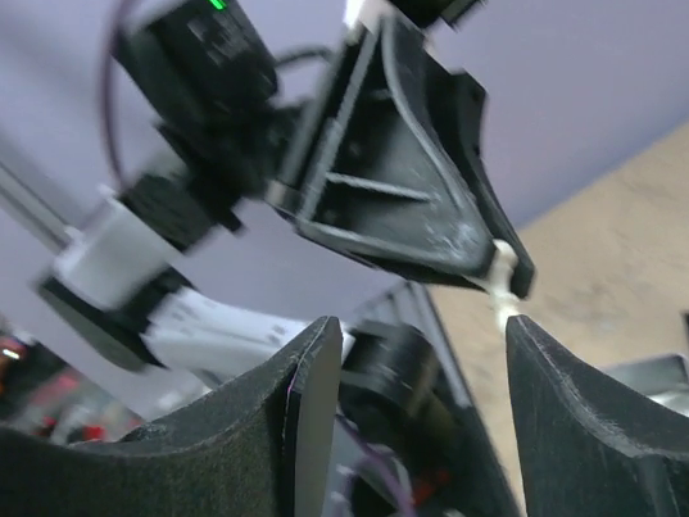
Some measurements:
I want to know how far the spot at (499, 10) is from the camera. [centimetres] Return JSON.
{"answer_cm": 62.1}
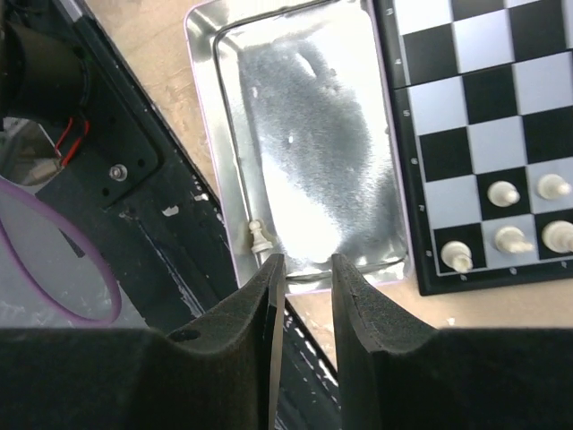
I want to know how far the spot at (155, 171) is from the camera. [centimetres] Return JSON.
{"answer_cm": 31.1}
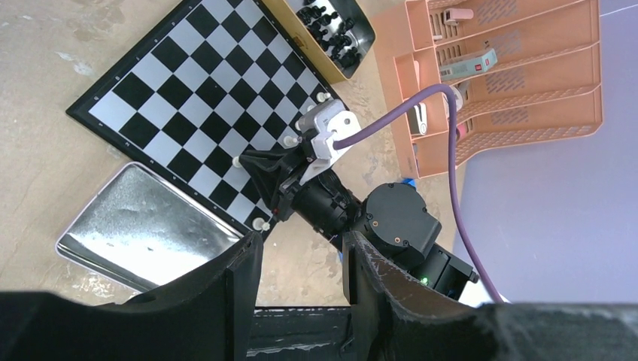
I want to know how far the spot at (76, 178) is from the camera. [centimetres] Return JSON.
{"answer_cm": 34.8}
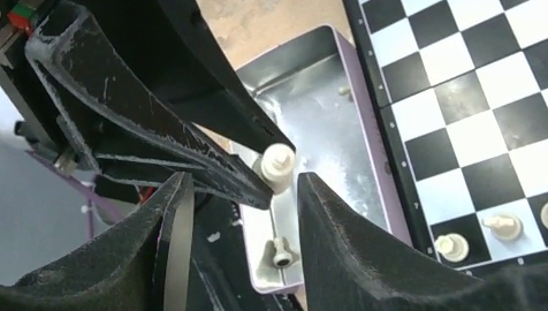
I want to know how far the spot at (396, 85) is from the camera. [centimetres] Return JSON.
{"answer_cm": 38.6}
